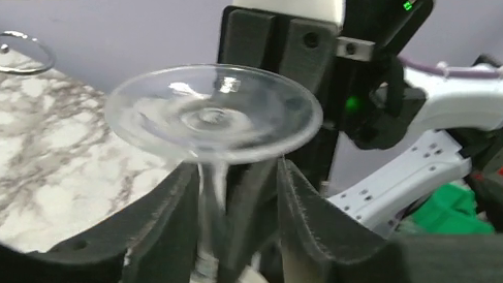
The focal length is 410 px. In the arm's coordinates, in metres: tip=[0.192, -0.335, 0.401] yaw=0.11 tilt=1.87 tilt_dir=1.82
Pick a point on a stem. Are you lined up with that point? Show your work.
Stem: at (206, 230)
Going straight down, the gripper lands at: (215, 210)
Offset right in the image ≈ -0.001 m
Offset up in the image ≈ -0.006 m
Image right, in the arm's axes = (cos(yaw), sin(yaw)) = (cos(0.11), sin(0.11)) = (0.994, 0.110)
Image up, in the arm's axes = (-sin(yaw), cos(yaw)) = (-0.110, 0.994)
Move = offset right × image right + offset up × image up = -0.001 × (0.994, 0.110) + (-0.006) × (-0.110, 0.994) = (0.000, -0.006) m
Goal = tip + move = (0.192, -0.335) + (0.000, -0.006) = (0.192, -0.341) m
Length of the move = √(0.000² + (-0.006)²) = 0.006 m
Lined up (within 0.02 m)? 0.006 < 0.02, so yes
